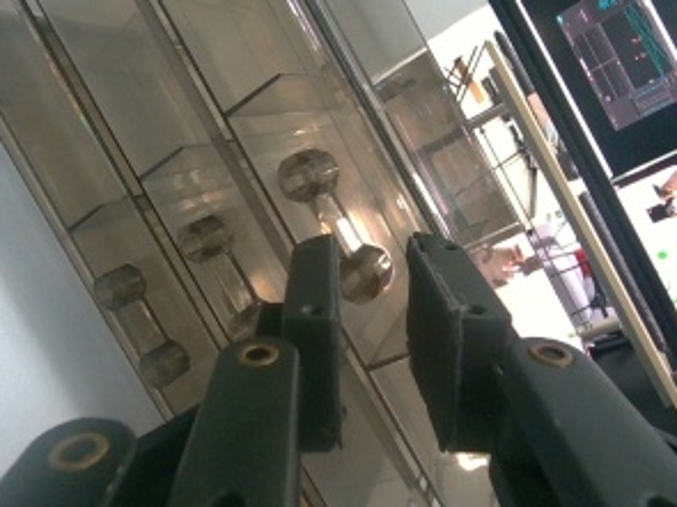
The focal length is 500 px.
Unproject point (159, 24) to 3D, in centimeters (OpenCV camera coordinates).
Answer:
(-3.7, -4.7, 10.1)

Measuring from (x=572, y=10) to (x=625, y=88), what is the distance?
0.284 m

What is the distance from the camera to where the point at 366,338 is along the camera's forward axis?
0.326ft

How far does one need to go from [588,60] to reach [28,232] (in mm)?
1704

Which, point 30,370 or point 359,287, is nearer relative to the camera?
point 359,287

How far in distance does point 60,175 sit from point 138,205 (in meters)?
0.029

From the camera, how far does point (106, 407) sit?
0.467ft

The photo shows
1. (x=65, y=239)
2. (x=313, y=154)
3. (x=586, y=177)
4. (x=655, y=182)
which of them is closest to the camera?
(x=313, y=154)

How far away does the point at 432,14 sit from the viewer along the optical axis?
151.9cm

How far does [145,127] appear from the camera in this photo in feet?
0.424

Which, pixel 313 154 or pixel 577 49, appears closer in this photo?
pixel 313 154

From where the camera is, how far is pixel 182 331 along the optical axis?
14.3 centimetres

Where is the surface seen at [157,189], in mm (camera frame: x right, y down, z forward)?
(-49, -17, 133)

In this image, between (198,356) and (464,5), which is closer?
(198,356)

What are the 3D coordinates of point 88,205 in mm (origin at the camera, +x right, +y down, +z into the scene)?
(-73, -14, 143)

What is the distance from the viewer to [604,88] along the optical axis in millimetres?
1498

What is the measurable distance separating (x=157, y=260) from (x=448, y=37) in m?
1.603

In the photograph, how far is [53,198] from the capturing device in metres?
0.147

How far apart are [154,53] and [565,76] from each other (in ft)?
5.575

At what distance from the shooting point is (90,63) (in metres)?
0.130

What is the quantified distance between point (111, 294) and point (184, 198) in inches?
1.50

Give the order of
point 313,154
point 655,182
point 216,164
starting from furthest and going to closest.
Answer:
point 655,182
point 216,164
point 313,154

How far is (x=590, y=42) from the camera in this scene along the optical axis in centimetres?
149.3
